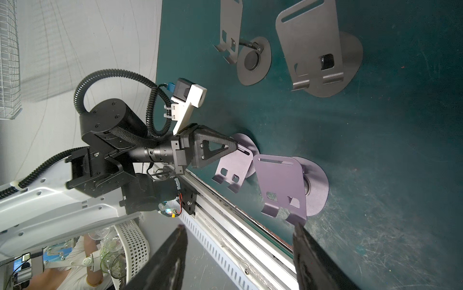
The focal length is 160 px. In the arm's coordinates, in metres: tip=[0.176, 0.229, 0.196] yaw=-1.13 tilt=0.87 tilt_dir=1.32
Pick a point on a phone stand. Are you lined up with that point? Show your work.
Phone stand: pixel (233, 167)
Where the gripper would land if lowered straight down: (330, 185)
Error right in the picture ~ -0.176 m
Error up in the picture ~ 0.013 m
Picture right, in the arm's axes = (cos(yaw), sin(yaw)) = (cos(-1.13), sin(-1.13)) = (0.427, -0.904)
Picture up, in the arm's axes = (-sin(yaw), cos(yaw)) = (0.904, 0.427)
Move = error right * picture right + error up * picture up = -0.176 * (0.427, -0.904) + 0.013 * (0.904, 0.427) = (-0.063, 0.165) m
Goal = tip + move = (0.176, 0.229) + (-0.063, 0.165) = (0.113, 0.394) m
Length of the move = sqrt((-0.063)**2 + 0.165**2) = 0.177 m
Lined up (within 0.02 m)? 0.177 >= 0.02, so no
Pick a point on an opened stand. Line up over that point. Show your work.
Opened stand: pixel (280, 180)
Where the gripper would land if lowered straight down: (330, 185)
Error right in the picture ~ -0.031 m
Error up in the picture ~ 0.014 m
Picture right, in the arm's axes = (cos(yaw), sin(yaw)) = (cos(-1.13), sin(-1.13)) = (0.427, -0.904)
Picture up, in the arm's axes = (-sin(yaw), cos(yaw)) = (0.904, 0.427)
Move = error right * picture right + error up * picture up = -0.031 * (0.427, -0.904) + 0.014 * (0.904, 0.427) = (-0.001, 0.034) m
Goal = tip + move = (0.176, 0.229) + (-0.001, 0.034) = (0.175, 0.263) m
Length of the move = sqrt((-0.001)**2 + 0.034**2) = 0.034 m
Lined up before the move (within 0.02 m)? 0.034 >= 0.02, so no
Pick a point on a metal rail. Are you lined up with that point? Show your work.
Metal rail: pixel (250, 225)
Where the gripper would land if lowered straight down: (330, 185)
Error right in the picture ~ -0.149 m
Error up in the picture ~ -0.098 m
Picture right, in the arm's axes = (cos(yaw), sin(yaw)) = (cos(-1.13), sin(-1.13)) = (0.427, -0.904)
Picture up, in the arm's axes = (-sin(yaw), cos(yaw)) = (0.904, 0.427)
Move = error right * picture right + error up * picture up = -0.149 * (0.427, -0.904) + (-0.098) * (0.904, 0.427) = (-0.152, 0.093) m
Goal = tip + move = (0.176, 0.229) + (-0.152, 0.093) = (0.024, 0.322) m
Length of the move = sqrt((-0.152)**2 + 0.093**2) = 0.178 m
Lined up (within 0.02 m)? 0.178 >= 0.02, so no
